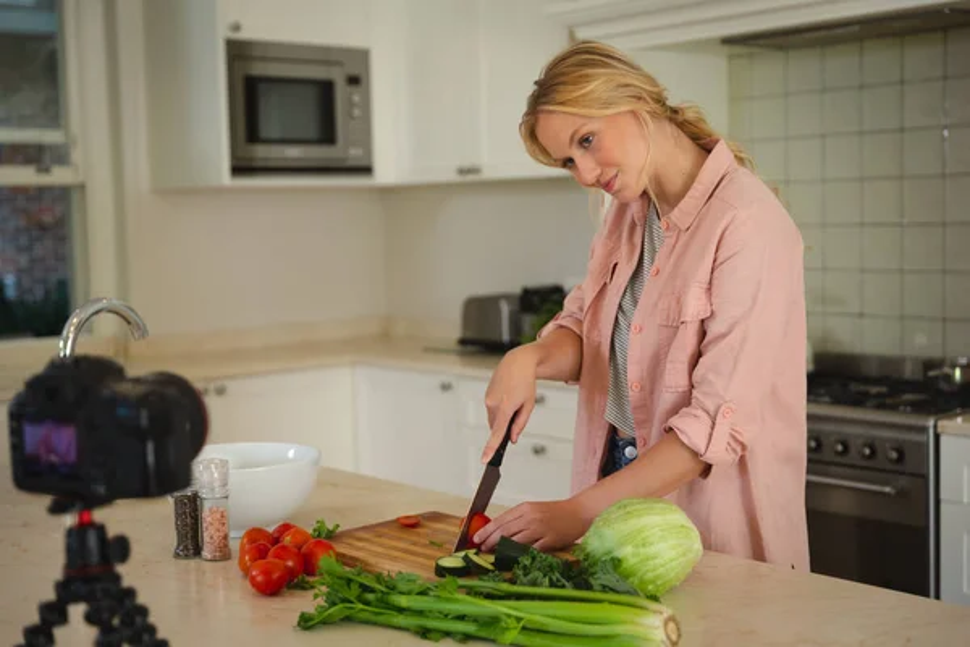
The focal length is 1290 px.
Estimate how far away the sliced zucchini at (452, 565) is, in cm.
177.4
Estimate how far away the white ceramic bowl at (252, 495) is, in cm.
210.9
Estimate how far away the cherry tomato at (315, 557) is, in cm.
184.0
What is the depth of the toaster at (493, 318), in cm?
456.2
